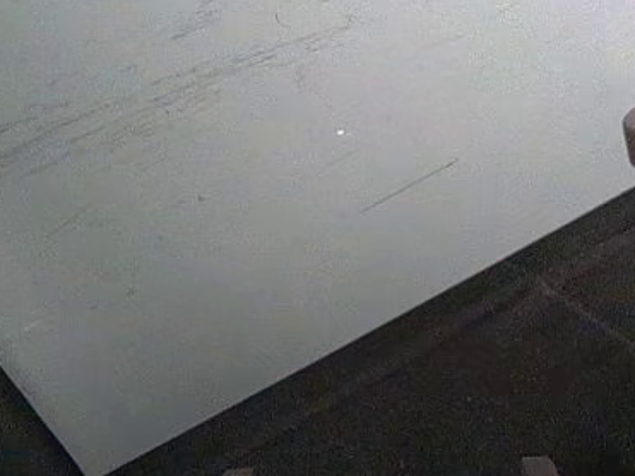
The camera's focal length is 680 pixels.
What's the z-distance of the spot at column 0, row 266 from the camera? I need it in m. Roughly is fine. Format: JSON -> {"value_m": 0.65}
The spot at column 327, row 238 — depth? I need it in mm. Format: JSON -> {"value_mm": 732}
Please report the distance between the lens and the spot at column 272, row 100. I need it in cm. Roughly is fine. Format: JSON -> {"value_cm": 67}
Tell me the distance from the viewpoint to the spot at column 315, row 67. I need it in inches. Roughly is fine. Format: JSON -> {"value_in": 26}
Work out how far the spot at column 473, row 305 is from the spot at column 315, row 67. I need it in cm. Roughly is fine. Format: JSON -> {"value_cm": 35}
